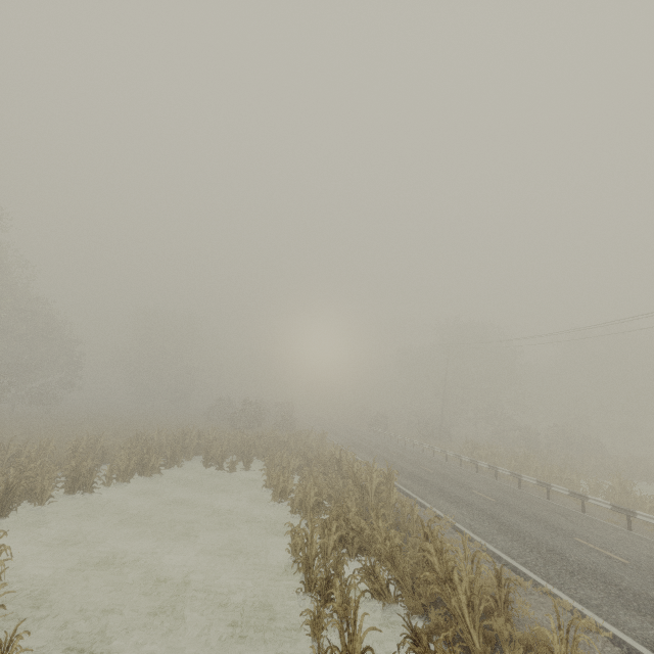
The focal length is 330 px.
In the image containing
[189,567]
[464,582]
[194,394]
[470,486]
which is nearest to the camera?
[464,582]

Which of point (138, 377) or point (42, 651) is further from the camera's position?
point (138, 377)

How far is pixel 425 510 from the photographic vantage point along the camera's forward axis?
1427cm

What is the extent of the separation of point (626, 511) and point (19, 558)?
2206 cm

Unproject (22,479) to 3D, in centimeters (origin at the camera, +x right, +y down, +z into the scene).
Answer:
(-1152, 579, 1239)

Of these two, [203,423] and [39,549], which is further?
[203,423]

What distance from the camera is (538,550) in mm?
10570

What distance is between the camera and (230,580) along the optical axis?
945 cm

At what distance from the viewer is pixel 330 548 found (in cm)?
978

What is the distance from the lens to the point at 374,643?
7.43 metres

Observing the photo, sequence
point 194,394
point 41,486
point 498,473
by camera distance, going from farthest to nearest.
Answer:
point 194,394 → point 498,473 → point 41,486

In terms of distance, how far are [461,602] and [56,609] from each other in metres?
9.21

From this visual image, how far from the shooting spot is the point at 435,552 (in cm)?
758

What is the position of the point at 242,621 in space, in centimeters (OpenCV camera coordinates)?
(-202, 705, 782)

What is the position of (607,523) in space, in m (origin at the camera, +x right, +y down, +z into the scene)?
(11.94, 8.37, 13.92)

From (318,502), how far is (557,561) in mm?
8240

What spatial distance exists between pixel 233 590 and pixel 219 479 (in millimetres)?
11174

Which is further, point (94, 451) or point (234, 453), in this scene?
point (234, 453)

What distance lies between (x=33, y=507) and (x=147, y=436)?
9.30 m
